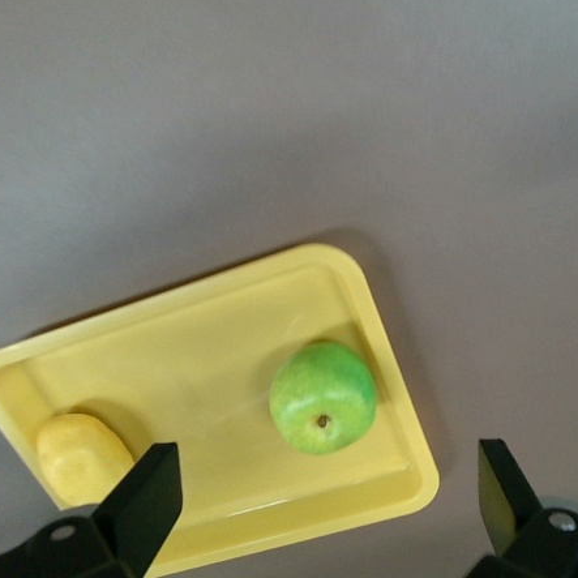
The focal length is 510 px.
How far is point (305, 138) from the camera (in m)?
0.361
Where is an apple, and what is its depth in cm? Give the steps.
Location: (321, 397)
Opposite edges: (273, 422), (371, 373)
Size in pixels = sqrt((371 - 273)**2 + (422 - 373)**2) = 110 px
Real size ~ 8.1 cm
Depth = focal length * real size / size in pixels = 510 * 8.1 / 110 = 37.6 cm
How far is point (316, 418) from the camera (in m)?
0.363
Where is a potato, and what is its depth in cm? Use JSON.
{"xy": [81, 457], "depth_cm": 41.0}
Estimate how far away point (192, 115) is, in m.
0.356
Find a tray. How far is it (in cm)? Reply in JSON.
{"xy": [202, 343], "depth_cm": 42.0}
